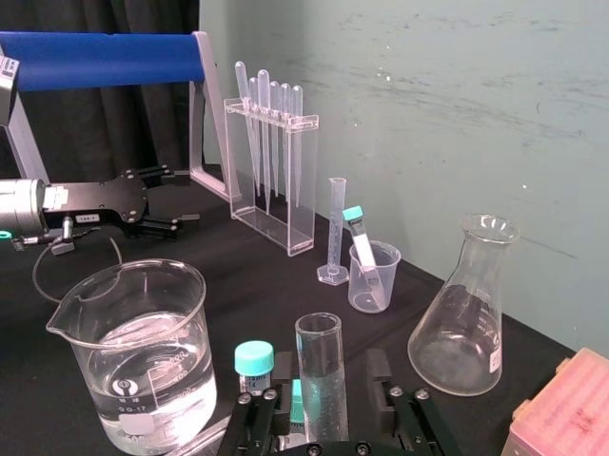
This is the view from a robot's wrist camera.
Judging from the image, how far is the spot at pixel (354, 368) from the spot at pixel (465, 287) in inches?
5.2 inches.
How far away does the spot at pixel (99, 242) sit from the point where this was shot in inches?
21.7 inches.
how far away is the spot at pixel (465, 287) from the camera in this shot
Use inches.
12.1 inches.
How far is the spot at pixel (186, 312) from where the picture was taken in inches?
11.7 inches.
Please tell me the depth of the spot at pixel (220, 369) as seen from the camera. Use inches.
14.0 inches.
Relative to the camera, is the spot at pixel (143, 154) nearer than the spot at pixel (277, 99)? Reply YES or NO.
NO.
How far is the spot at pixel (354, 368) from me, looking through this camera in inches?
14.2 inches.
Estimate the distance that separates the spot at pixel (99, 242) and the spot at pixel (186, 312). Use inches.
13.1 inches.
